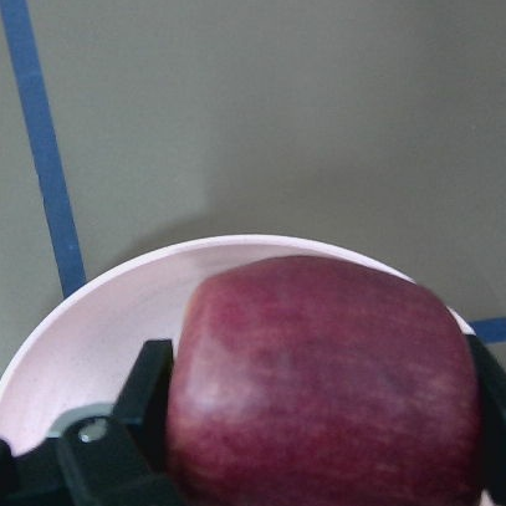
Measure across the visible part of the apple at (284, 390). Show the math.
Physical size ~ 6.3 cm
Edge pixels: (170, 390), (478, 390)
Size in the image = 478 - 170 = 308 px
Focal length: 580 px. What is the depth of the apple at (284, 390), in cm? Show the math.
Depth = focal length * physical size / size in the image = 580 * 6.3 / 308 = 11.9 cm
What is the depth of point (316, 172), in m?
0.214
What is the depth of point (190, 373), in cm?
11.9
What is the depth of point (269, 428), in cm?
10.8
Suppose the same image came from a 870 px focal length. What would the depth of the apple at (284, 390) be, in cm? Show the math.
Depth = focal length * physical size / size in the image = 870 * 6.3 / 308 = 17.8 cm
